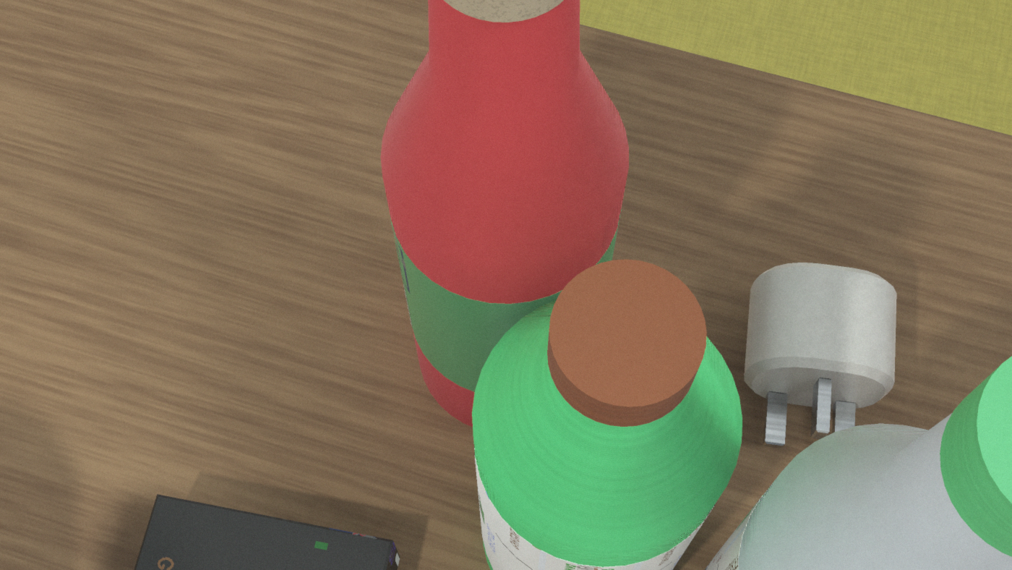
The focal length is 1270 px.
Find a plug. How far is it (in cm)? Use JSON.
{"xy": [819, 344], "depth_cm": 39.0}
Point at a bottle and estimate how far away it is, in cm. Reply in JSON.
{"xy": [603, 427], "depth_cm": 25.4}
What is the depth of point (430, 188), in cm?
28.4
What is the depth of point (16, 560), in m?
0.41
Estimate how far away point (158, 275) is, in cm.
44.4
